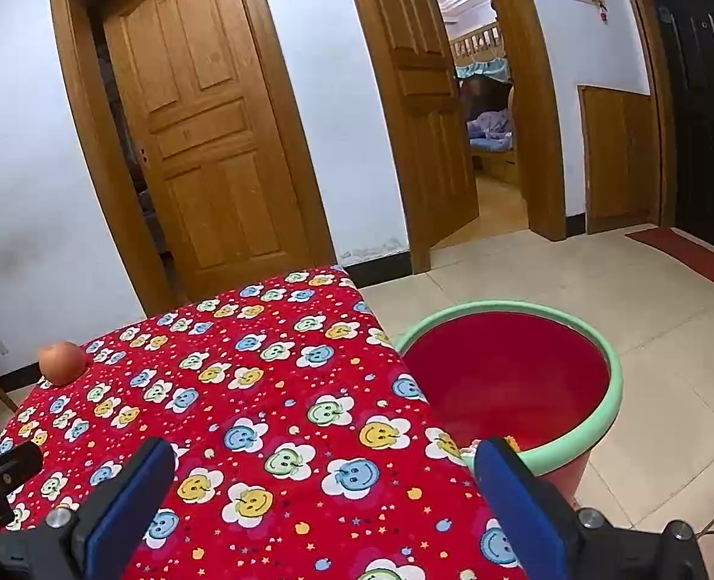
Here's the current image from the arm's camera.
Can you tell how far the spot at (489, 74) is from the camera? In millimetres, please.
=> about 3274 millimetres
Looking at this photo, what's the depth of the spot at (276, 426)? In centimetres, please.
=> about 28.7 centimetres
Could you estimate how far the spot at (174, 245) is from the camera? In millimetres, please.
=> about 1906 millimetres
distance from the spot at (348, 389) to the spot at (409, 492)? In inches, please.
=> about 4.8 inches
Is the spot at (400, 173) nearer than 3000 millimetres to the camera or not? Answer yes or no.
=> yes
